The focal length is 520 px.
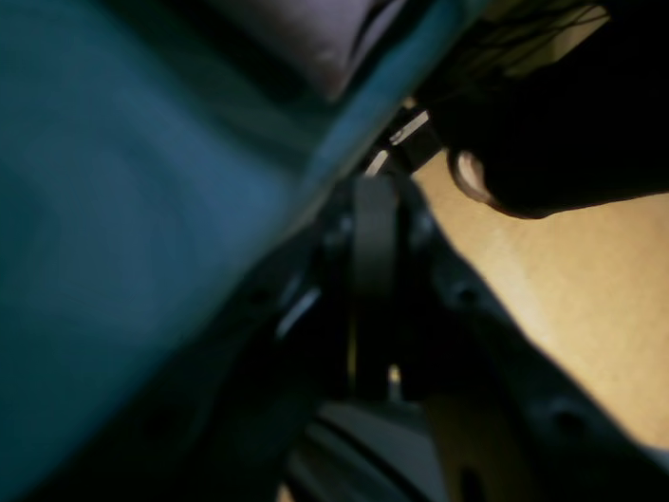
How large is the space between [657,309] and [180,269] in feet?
5.00

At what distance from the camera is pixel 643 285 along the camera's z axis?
136.0cm

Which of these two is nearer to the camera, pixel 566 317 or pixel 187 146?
pixel 187 146

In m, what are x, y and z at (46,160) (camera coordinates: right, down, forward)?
(-0.102, -0.032, 0.193)

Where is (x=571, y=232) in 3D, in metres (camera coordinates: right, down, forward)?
(0.605, -0.046, 1.271)

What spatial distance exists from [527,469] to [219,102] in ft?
0.63

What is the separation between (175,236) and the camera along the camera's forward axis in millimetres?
205

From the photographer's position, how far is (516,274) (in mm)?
1191

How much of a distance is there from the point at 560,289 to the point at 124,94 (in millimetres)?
1230

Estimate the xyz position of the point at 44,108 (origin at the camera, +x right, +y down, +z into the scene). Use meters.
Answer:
(-0.103, -0.051, 0.194)

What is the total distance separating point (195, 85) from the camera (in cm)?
21.3

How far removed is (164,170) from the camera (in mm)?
206

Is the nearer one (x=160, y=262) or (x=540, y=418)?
(x=540, y=418)

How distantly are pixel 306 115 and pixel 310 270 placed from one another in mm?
149

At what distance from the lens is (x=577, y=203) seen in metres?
1.03

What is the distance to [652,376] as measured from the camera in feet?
4.43

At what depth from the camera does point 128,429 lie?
0.06 m

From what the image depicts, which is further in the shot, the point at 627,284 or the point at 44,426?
the point at 627,284

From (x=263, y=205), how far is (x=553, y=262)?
1.17 meters

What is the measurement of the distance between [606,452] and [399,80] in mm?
217

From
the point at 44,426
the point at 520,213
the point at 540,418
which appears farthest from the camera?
the point at 520,213

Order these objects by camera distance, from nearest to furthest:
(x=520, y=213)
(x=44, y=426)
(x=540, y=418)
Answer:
(x=540, y=418)
(x=44, y=426)
(x=520, y=213)

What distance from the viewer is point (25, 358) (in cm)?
18.4
